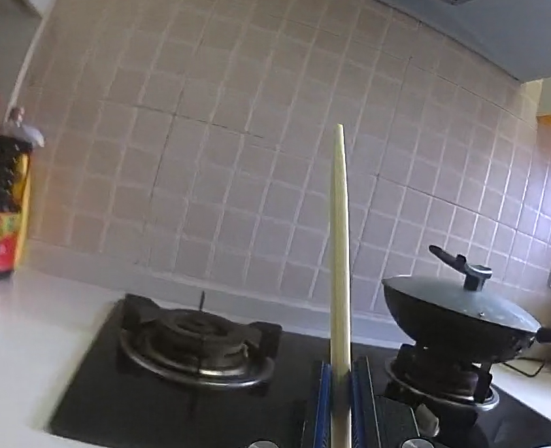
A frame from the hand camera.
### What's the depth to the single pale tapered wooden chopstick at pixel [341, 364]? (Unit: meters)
0.118

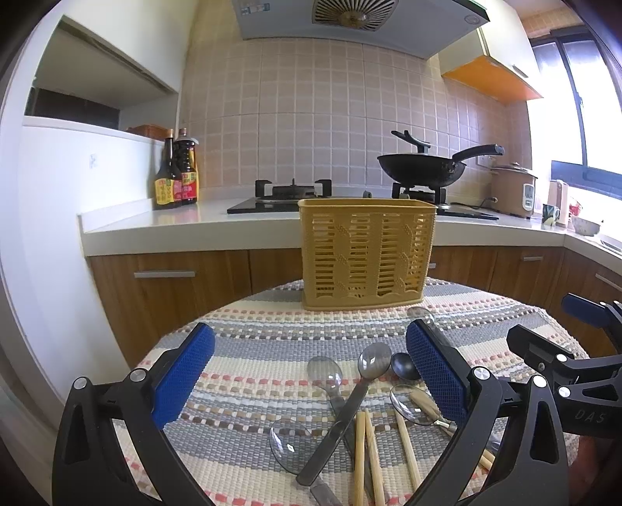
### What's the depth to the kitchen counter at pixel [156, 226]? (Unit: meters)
0.363

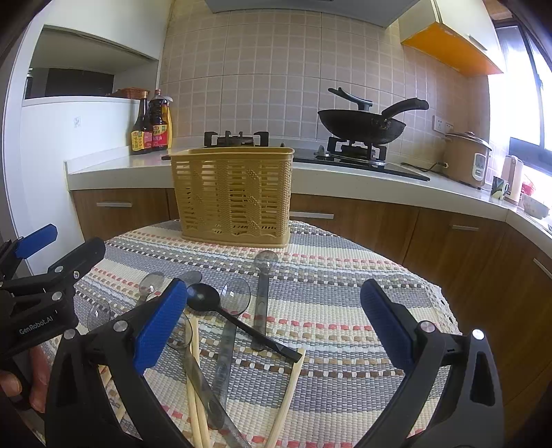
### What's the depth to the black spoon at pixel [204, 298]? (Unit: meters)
0.209

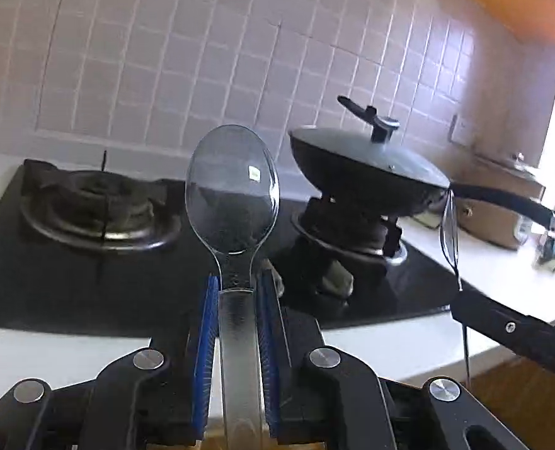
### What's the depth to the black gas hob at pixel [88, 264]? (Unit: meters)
0.367

